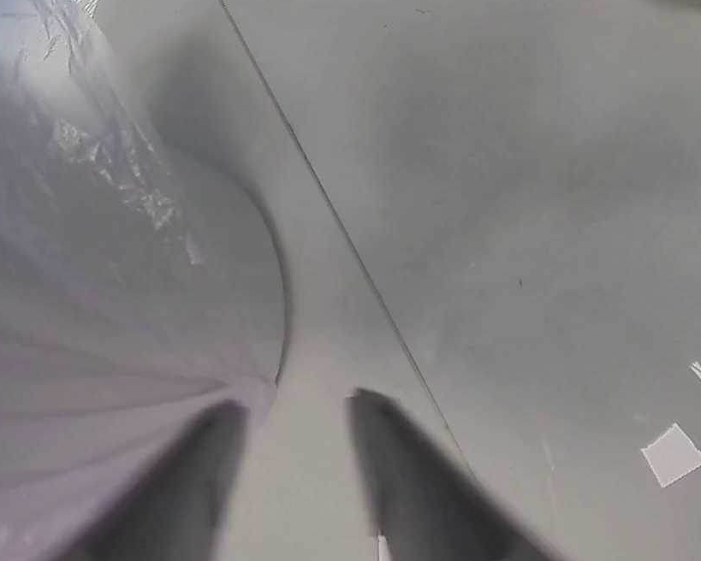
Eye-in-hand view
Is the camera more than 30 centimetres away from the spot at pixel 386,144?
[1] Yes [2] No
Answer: 2
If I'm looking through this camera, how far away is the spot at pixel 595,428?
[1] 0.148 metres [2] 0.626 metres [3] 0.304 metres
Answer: 1
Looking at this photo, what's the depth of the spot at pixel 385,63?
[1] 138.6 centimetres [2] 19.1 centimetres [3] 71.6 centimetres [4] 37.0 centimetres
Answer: 2
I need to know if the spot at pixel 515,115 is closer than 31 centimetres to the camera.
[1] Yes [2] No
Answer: 1
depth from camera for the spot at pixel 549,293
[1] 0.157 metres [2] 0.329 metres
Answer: 1
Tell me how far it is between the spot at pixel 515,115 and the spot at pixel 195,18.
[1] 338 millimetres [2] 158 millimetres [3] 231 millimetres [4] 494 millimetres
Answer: 3
